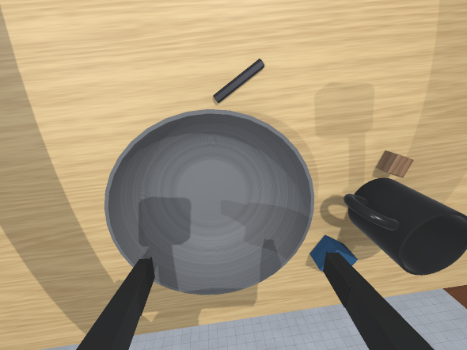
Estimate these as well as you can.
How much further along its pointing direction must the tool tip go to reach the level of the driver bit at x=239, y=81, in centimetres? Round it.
11 cm.
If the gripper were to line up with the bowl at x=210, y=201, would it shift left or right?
Left.
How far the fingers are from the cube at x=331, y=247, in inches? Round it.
7 in.
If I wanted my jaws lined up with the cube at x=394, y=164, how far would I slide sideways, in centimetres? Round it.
17 cm right.
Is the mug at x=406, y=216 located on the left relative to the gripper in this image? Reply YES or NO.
NO.
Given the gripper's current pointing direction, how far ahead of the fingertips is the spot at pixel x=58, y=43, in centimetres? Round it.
11 cm.
